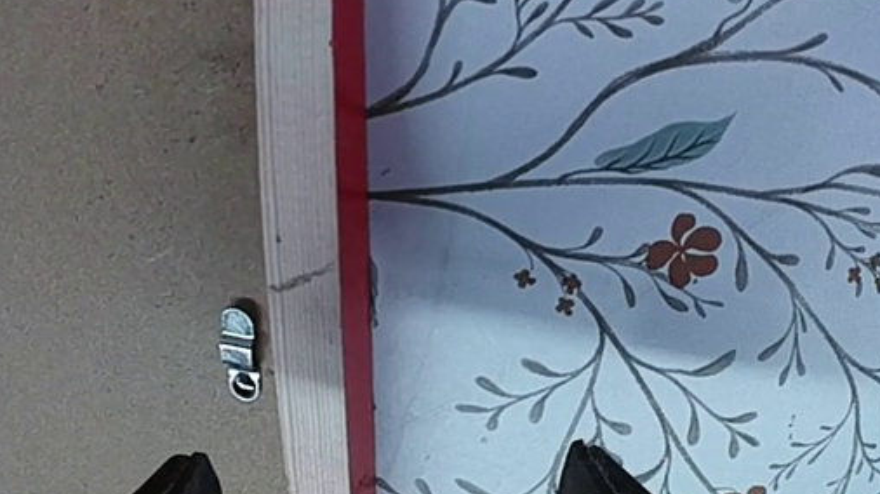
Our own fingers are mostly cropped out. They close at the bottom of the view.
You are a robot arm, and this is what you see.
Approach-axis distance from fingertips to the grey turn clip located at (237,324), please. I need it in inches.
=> Around 1.8 inches to go.
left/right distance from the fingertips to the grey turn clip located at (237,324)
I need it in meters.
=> Probably 0.034 meters to the left.
